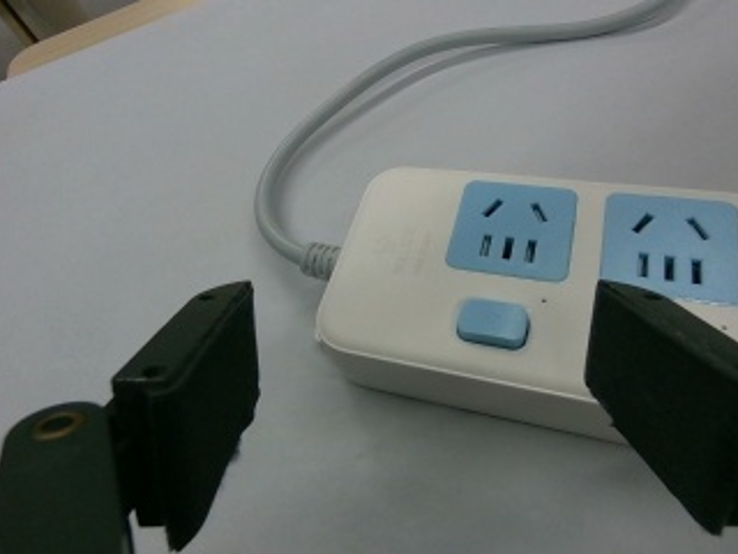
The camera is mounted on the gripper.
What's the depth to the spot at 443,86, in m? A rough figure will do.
0.24 m
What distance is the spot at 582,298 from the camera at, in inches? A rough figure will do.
5 in
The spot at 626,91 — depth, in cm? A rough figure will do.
21 cm
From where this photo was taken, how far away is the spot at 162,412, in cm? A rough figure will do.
7 cm
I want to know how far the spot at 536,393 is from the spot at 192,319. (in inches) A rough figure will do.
3 in
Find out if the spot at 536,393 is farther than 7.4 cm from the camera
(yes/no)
Yes
